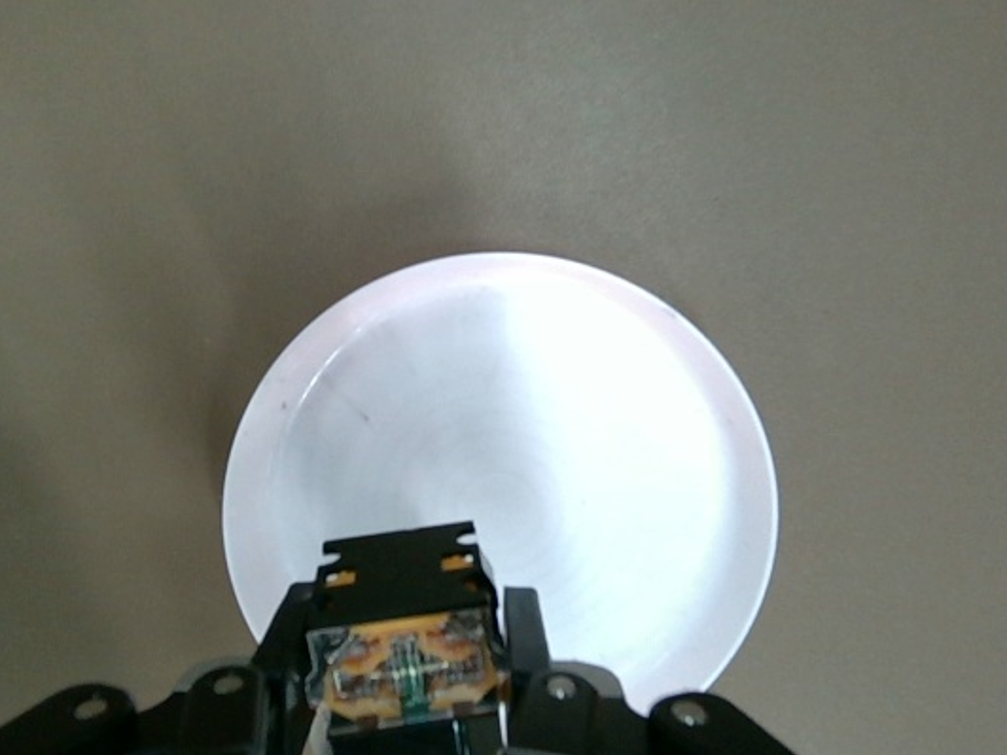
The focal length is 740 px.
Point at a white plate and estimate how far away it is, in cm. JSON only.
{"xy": [523, 394], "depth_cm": 25.0}
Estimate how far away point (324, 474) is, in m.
0.256
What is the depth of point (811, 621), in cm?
26.8
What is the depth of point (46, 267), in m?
0.246
